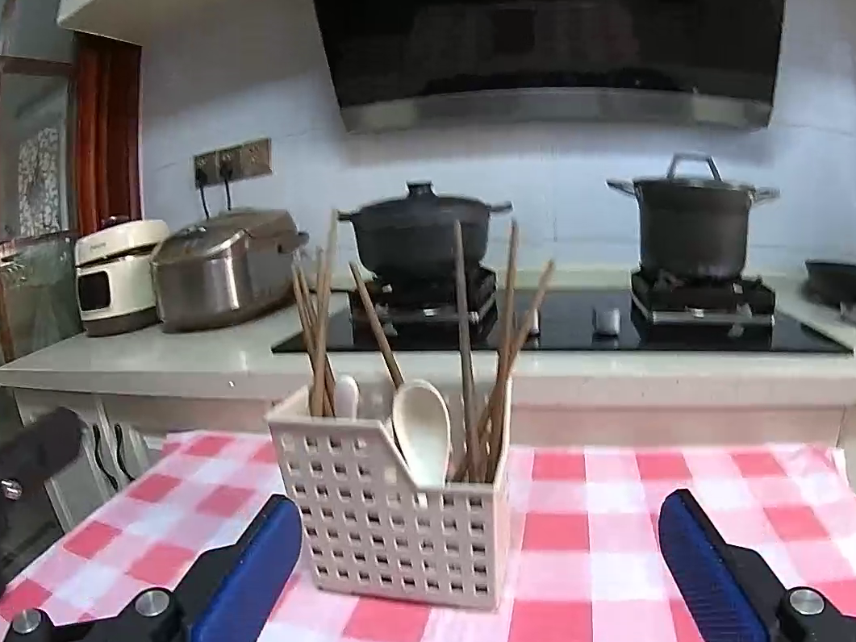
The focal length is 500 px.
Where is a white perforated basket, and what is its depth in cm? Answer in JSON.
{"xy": [377, 535], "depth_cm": 31.3}
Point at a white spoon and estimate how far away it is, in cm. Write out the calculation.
Position in the image: (422, 422)
Endpoints: (418, 380), (424, 486)
Span in the image = √((424 - 418)² + (486 - 380)²) = 106 px
True span ≈ 7.0 cm
Distance from the camera = focal length · true span / span in the image = 500 · 7.0 / 106 = 33.0 cm
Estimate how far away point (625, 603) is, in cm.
32.1
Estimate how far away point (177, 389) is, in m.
0.614
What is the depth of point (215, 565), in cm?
8.4
